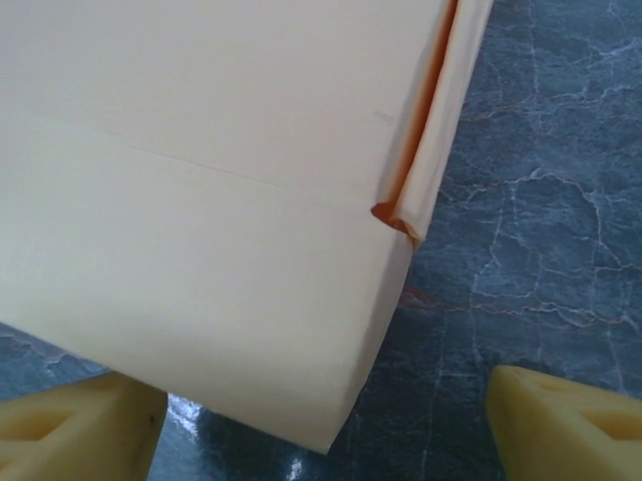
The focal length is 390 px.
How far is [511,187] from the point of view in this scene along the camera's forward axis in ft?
0.364

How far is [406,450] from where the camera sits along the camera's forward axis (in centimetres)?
10.3

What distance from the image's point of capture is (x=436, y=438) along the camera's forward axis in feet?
0.337

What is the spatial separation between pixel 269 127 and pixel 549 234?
3.16 inches

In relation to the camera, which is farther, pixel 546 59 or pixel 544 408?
pixel 546 59

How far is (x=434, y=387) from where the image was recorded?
0.105 metres

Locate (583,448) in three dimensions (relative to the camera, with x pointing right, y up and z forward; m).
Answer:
(0.040, -0.033, 0.061)

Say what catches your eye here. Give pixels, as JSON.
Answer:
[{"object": "box", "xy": [201, 150]}]

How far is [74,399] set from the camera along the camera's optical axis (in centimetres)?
7.3

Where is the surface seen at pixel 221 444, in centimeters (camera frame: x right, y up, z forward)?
(-3.0, -6.0, 11.2)

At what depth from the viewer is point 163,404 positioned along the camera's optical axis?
93mm

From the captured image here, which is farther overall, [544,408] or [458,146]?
[458,146]

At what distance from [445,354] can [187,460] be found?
80 millimetres

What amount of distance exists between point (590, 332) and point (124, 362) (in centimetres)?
11.0

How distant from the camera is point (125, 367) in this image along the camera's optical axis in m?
0.071

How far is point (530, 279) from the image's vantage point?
0.106 m

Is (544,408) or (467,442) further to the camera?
(467,442)

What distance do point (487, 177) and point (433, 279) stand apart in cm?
3.3
